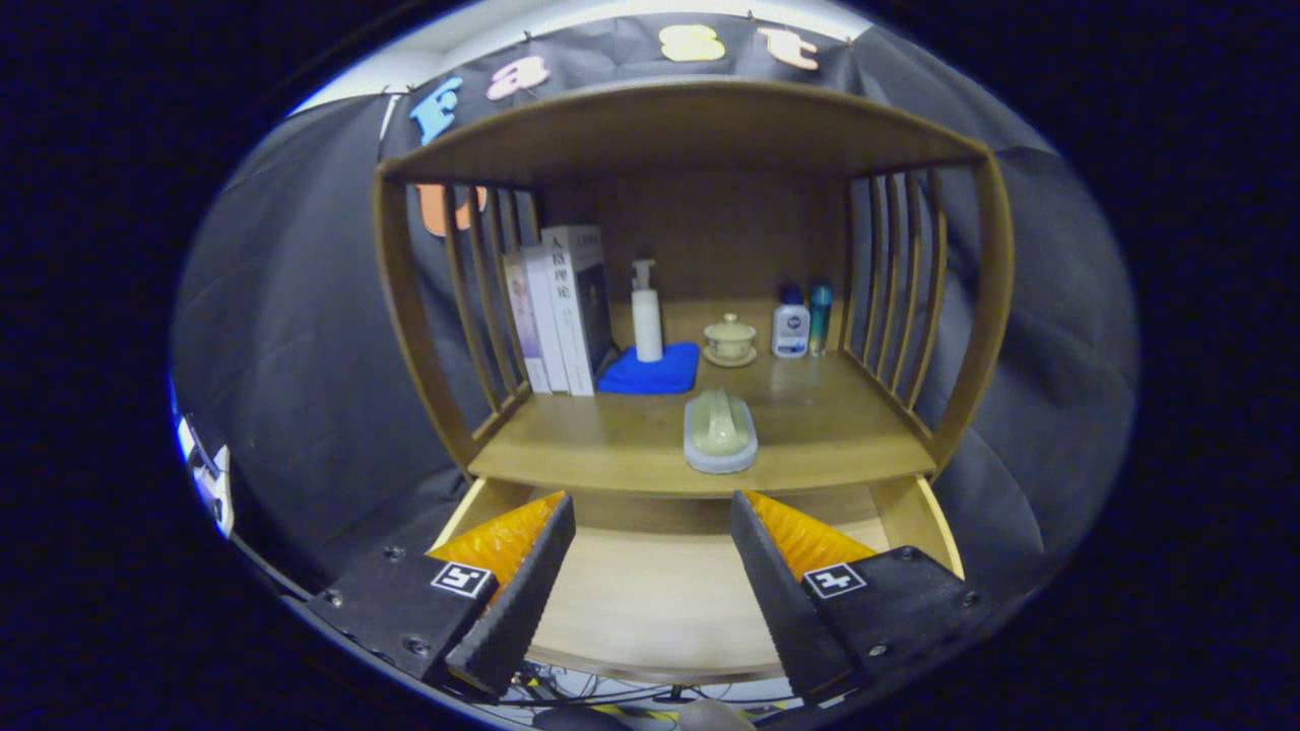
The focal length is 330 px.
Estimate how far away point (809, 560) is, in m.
0.08
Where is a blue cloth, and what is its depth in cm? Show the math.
Location: (652, 372)
Edges: (607, 368), (696, 368)
Span in the image = 696 − 607 = 89 px
Actual span ≈ 13.3 cm
Depth = focal length × actual span ÷ span in the image = 330 × 13.3 ÷ 89 = 49.3 cm
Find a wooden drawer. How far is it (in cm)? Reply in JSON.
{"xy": [650, 598], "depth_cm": 25.6}
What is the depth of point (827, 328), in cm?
51.0
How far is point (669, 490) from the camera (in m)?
0.28
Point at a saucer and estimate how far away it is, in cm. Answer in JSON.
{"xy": [729, 340], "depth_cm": 48.1}
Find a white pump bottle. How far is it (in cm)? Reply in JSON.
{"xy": [645, 312], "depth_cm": 50.9}
